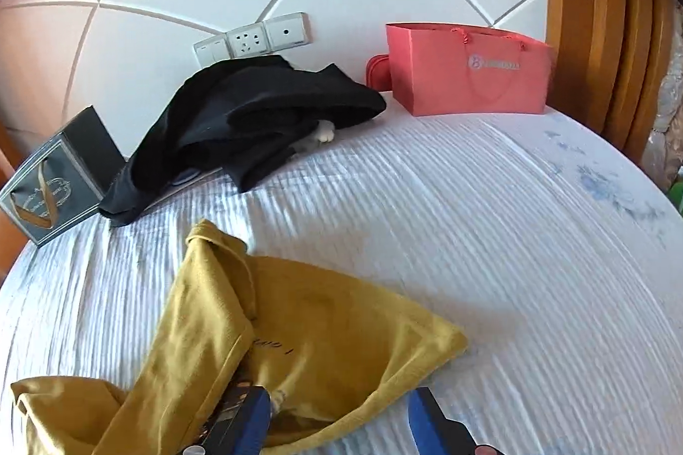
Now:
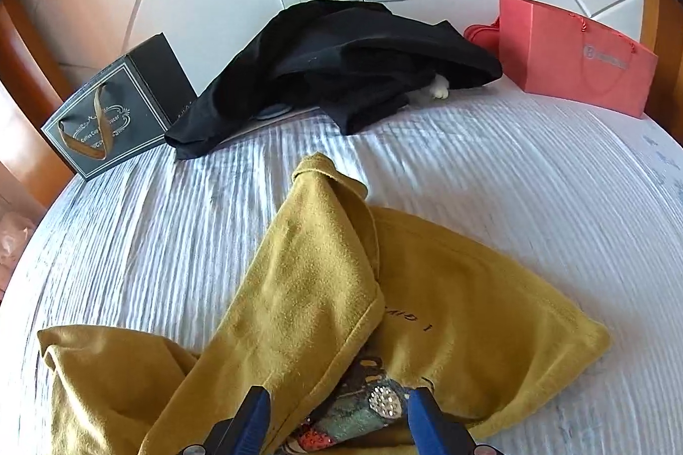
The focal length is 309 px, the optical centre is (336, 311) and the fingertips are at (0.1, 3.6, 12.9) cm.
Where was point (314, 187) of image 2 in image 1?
[199, 251]
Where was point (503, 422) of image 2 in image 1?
[350, 422]
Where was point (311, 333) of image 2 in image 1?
[199, 365]
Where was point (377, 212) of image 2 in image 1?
[255, 262]
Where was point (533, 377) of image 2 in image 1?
[384, 380]
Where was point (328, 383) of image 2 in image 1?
[211, 402]
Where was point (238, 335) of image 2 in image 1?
[154, 374]
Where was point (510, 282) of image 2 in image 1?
[368, 304]
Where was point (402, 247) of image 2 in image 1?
[273, 289]
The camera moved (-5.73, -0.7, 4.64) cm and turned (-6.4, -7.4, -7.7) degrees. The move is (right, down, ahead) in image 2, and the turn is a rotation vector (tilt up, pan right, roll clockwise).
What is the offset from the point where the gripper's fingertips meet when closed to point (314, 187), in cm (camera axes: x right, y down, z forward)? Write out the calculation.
In image 1: (199, 251)
Lens distortion: too large to triangulate
Depth by eye ≈ 17.8 cm
Right of the camera ≈ -1.3 cm
Down from the camera ≈ -7.6 cm
Offset = (right, down, depth) − fingertips = (-1.3, -7.6, 17.8) − (0.1, 3.6, 12.9) = (-1.4, -11.2, 4.9) cm
Between the fingers? no
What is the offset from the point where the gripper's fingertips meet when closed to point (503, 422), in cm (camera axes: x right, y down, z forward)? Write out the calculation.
In image 1: (350, 422)
Lens distortion: too large to triangulate
Depth by eye ≈ 13.5 cm
Right of the camera ≈ 8.6 cm
Down from the camera ≈ 5.7 cm
Offset = (right, down, depth) − fingertips = (8.6, 5.7, 13.5) − (0.1, 3.6, 12.9) = (8.5, 2.1, 0.6) cm
Between the fingers? no
